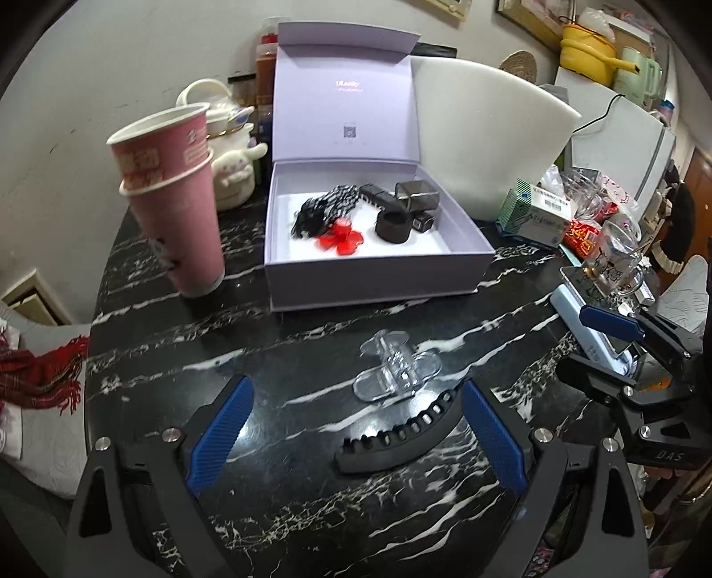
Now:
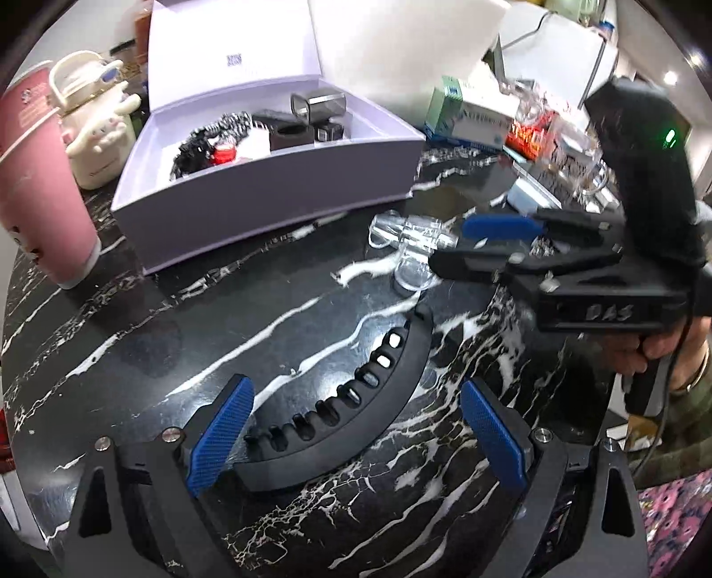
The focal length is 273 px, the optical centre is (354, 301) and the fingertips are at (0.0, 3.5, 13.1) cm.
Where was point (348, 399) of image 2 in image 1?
[412, 428]
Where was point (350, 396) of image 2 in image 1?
[413, 426]
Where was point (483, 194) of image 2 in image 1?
[532, 294]
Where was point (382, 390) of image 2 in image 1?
[433, 426]
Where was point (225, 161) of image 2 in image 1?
[342, 234]
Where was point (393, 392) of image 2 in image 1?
[439, 429]
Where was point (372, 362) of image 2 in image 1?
[429, 408]
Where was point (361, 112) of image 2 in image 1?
[449, 211]
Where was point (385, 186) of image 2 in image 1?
[459, 284]
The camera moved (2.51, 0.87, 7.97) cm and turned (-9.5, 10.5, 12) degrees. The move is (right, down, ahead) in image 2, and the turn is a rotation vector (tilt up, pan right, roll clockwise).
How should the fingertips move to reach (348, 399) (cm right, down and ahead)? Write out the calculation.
Match in image 1: (412, 428)
Lens distortion: too large to triangulate
Depth ~ 11.5 cm
Right of the camera ~ -0.3 cm
Down from the camera ~ 4.3 cm
From the fingertips = (right, down, depth) - fingertips = (-0.3, 4.3, 11.5) - (0.0, 3.5, 13.1) = (-0.3, 0.8, -1.6) cm
Would the fingertips close on that exact spot? yes
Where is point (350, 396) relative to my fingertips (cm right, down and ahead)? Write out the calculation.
Match in image 1: (413, 426)
Lens distortion: too large to triangulate
Depth ~ 11.7 cm
Right of the camera ~ -0.2 cm
Down from the camera ~ 4.3 cm
From the fingertips = (right, down, depth) - fingertips = (-0.2, 4.3, 11.7) - (0.0, 3.5, 13.1) = (-0.2, 0.8, -1.4) cm
Would the fingertips close on that exact spot? yes
